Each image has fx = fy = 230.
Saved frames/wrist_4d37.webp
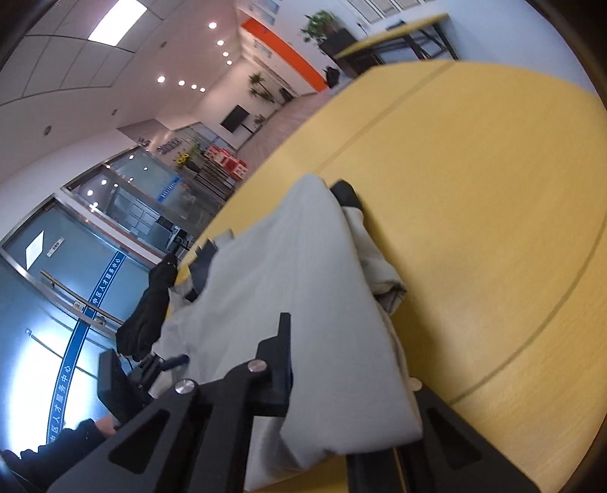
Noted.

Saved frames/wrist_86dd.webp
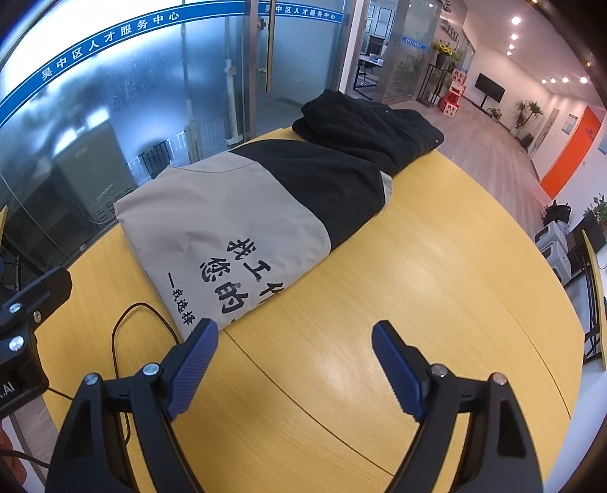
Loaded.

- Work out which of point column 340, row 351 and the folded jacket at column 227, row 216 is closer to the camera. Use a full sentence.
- When point column 340, row 351 and the folded jacket at column 227, row 216 are compared by distance to the camera, the closer is point column 340, row 351.
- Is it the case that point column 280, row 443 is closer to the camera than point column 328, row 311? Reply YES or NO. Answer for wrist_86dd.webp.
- YES
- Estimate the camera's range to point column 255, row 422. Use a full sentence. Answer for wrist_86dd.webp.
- The z-distance from the camera to point column 255, row 422 is 0.21 m.
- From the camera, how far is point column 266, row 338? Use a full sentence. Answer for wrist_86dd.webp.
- From where the picture was taken, point column 266, row 338 is about 0.26 m away.
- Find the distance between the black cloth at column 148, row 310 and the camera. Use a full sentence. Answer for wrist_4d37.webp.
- Looking through the camera, the black cloth at column 148, row 310 is about 0.66 m away.
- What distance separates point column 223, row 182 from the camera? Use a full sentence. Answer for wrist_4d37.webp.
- Looking through the camera, point column 223, row 182 is about 4.34 m away.
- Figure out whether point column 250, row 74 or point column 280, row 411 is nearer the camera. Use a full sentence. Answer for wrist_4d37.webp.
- The nearer to the camera, of point column 280, row 411 and point column 250, row 74, is point column 280, row 411.
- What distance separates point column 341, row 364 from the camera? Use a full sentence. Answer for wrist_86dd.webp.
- The z-distance from the camera to point column 341, row 364 is 0.25 m.
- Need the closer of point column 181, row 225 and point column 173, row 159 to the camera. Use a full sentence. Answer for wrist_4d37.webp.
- Of point column 181, row 225 and point column 173, row 159, the one in front from the camera's view is point column 181, row 225.
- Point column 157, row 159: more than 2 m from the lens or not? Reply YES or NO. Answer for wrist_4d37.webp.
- YES
